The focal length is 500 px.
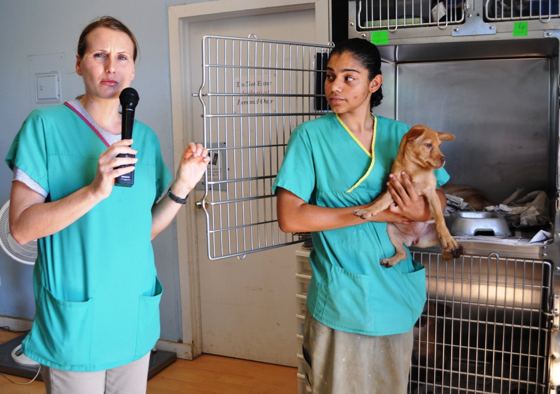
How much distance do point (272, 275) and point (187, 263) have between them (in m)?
0.51

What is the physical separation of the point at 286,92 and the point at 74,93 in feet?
4.45

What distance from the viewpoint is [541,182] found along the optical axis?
1972 mm

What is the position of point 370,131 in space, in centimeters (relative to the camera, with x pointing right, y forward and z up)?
(25, 139, 18)

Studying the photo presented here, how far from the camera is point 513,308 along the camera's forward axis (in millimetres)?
1497

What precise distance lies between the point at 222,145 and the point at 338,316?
1749 mm

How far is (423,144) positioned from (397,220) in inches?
8.4

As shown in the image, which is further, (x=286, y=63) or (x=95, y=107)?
(x=286, y=63)

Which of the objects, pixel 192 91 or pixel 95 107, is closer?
pixel 95 107

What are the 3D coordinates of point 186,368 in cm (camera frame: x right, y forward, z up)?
(-53, 286, -98)

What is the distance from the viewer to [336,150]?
135 cm

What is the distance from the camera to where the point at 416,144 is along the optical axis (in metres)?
1.27

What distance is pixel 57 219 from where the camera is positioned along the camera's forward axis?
1.04 m

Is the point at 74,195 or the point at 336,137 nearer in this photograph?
the point at 74,195

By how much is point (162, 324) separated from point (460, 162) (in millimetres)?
1963

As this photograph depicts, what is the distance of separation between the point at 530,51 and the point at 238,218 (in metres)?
1.61

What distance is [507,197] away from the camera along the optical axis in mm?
2018

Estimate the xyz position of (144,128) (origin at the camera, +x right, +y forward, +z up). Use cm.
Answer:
(-36, 131, 18)

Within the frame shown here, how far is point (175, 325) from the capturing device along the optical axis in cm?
299

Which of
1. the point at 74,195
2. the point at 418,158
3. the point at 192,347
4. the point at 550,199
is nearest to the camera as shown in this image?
the point at 74,195

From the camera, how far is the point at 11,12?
3113 mm

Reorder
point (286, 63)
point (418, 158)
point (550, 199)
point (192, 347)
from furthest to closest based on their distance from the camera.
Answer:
point (192, 347)
point (286, 63)
point (550, 199)
point (418, 158)

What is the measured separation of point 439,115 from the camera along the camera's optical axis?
2090 mm
